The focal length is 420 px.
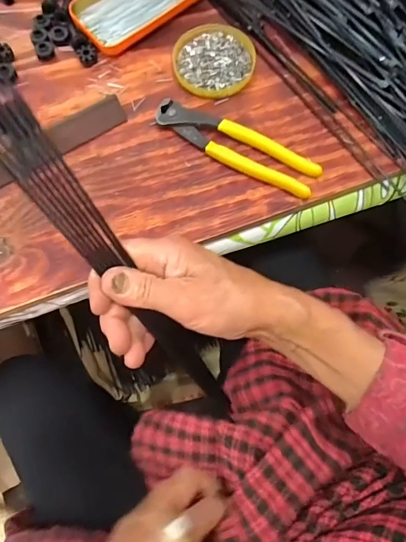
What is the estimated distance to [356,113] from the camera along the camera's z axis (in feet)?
1.380

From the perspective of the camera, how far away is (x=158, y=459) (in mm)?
420

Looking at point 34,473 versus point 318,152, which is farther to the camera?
point 34,473

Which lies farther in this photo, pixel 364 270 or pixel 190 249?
pixel 364 270

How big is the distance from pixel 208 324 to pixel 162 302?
0.111 feet

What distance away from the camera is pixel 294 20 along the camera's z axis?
0.435m

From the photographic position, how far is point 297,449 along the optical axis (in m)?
0.350

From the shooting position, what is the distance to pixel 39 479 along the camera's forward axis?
48.1 cm

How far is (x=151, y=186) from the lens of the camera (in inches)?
15.60

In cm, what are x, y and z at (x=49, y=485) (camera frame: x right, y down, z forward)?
(-17.6, 24.5, 47.9)

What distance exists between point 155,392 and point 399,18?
2.998 feet

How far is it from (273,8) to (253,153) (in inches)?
6.76

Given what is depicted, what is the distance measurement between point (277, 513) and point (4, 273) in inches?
12.13

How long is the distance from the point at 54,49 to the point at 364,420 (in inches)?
18.28

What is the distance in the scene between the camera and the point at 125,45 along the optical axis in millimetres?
441

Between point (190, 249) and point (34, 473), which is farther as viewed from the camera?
point (34, 473)

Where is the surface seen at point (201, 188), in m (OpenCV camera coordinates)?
(-0.002, -0.077, 0.396)

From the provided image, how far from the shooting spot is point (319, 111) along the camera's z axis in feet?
1.379

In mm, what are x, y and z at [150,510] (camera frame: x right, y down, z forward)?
(-45, 203, 355)

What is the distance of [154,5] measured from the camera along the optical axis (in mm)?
460

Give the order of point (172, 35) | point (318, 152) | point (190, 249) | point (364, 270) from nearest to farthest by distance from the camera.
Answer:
point (190, 249)
point (318, 152)
point (172, 35)
point (364, 270)

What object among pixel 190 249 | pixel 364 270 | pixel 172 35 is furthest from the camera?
pixel 364 270

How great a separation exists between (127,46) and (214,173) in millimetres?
175
